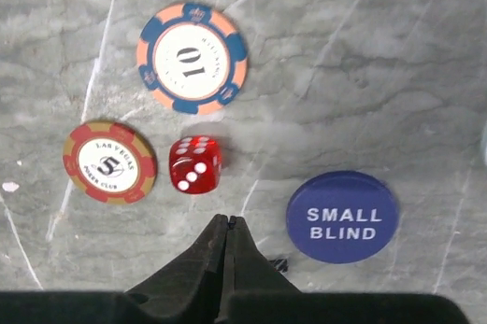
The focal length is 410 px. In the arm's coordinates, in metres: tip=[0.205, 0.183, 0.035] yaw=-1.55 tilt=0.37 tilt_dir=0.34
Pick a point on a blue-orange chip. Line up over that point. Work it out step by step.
Blue-orange chip: at (191, 46)
Where the gripper would land: (239, 183)
Error right in the image ≈ -0.016 m
Error up in the image ≈ 0.058 m
Image right, in the arm's axes = (cos(yaw), sin(yaw)) = (cos(-1.55), sin(-1.55)) = (0.021, -1.000)
Image up, in the arm's axes = (-sin(yaw), cos(yaw)) = (1.000, 0.021)
Move = error right × image right + error up × image up = -0.016 × (0.021, -1.000) + 0.058 × (1.000, 0.021) = (0.058, 0.017) m
New position = tip + move = (0.205, 0.183) + (0.058, 0.017) = (0.263, 0.200) m
Length of the move = √(0.058² + 0.017²) = 0.060 m
Lined up before moving (within 0.02 m)? 0.060 ≥ 0.02, so no
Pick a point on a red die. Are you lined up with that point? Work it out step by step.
Red die: at (196, 160)
Where the gripper would land: (239, 183)
Error right in the image ≈ -0.014 m
Error up in the image ≈ 0.019 m
Image right, in the arm's axes = (cos(yaw), sin(yaw)) = (cos(-1.55), sin(-1.55)) = (0.021, -1.000)
Image up, in the arm's axes = (-sin(yaw), cos(yaw)) = (1.000, 0.021)
Move = error right × image right + error up × image up = -0.014 × (0.021, -1.000) + 0.019 × (1.000, 0.021) = (0.019, 0.014) m
New position = tip + move = (0.205, 0.183) + (0.019, 0.014) = (0.224, 0.197) m
Length of the move = √(0.019² + 0.014²) = 0.024 m
Lined up (within 0.02 m)? 0.024 ≥ 0.02, so no
